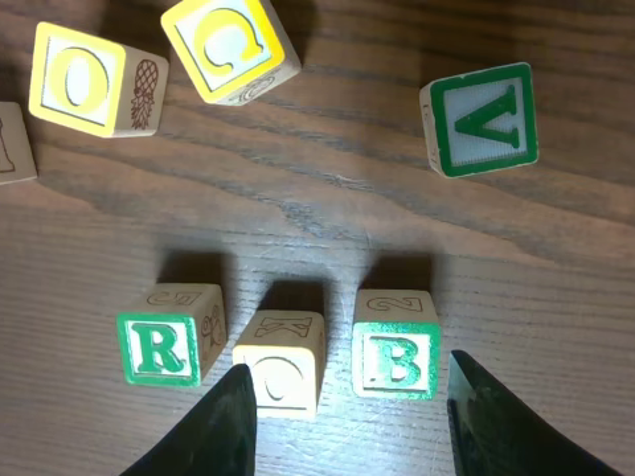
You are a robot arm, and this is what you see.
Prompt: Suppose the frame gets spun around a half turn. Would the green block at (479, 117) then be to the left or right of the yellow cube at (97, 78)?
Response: left

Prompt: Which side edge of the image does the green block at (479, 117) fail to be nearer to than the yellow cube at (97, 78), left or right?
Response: left

